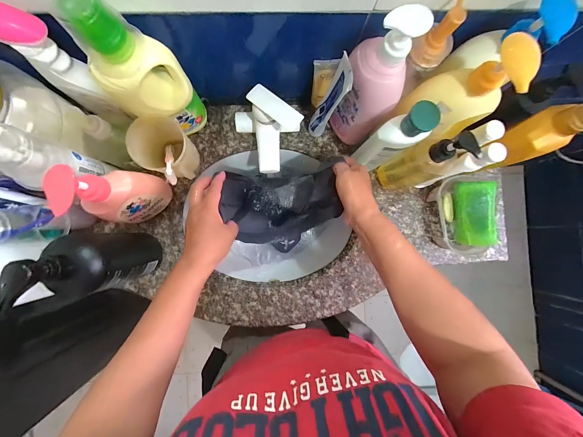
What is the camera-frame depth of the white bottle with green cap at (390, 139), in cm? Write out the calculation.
Edges: (355, 160), (439, 109)
Physical span across the line of sight: about 16.6 cm
Apparent span = sqrt((439 - 355)^2 + (160 - 109)^2) = 98 px
Focal length: about 260 px
Depth = focal length * physical span / apparent span = 260 * 16.6 / 98 = 44.0 cm
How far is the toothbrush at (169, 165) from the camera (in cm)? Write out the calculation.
Edges: (167, 145), (172, 185)
Physical span across the line of sight: about 6.7 cm
Apparent span = sqrt((172 - 167)^2 + (185 - 145)^2) = 40 px
Depth = focal length * physical span / apparent span = 260 * 6.7 / 40 = 43.5 cm
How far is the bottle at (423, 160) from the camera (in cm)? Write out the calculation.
Edges: (376, 177), (480, 147)
Physical span across the line of sight: about 18.6 cm
Apparent span = sqrt((480 - 376)^2 + (177 - 147)^2) = 108 px
Depth = focal length * physical span / apparent span = 260 * 18.6 / 108 = 44.8 cm
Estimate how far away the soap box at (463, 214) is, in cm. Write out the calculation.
Edges: (466, 174), (466, 255)
Physical span across the line of sight: about 15.8 cm
Apparent span = 255 - 174 = 81 px
Depth = focal length * physical span / apparent span = 260 * 15.8 / 81 = 50.7 cm
